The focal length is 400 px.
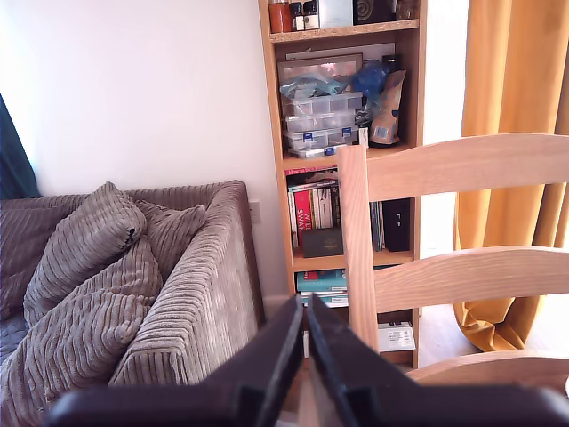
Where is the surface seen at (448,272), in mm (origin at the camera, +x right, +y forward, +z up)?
(207, 519, -78)

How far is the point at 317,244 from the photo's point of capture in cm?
135.9

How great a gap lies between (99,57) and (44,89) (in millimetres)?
243

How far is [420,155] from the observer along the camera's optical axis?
1.663 feet

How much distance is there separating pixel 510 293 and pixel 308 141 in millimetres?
848

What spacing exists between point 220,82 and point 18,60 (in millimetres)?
716

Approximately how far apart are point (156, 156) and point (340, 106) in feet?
2.410

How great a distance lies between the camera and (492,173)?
519 mm

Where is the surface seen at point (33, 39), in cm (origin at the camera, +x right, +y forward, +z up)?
(-88.5, 140.2, 60.0)

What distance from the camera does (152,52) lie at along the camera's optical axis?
4.630 feet

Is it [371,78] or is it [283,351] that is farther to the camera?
[371,78]

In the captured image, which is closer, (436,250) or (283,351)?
(283,351)

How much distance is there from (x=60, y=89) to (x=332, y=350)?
5.472ft

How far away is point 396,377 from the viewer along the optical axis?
79 millimetres

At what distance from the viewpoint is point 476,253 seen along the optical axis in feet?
1.689

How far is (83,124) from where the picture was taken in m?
1.503

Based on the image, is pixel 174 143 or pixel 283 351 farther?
pixel 174 143

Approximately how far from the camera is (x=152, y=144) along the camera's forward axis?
152.3 centimetres

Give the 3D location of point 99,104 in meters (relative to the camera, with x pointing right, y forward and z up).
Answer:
(-0.688, 1.477, 0.392)

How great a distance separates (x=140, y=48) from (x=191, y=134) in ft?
1.098

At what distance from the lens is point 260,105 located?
4.807 feet
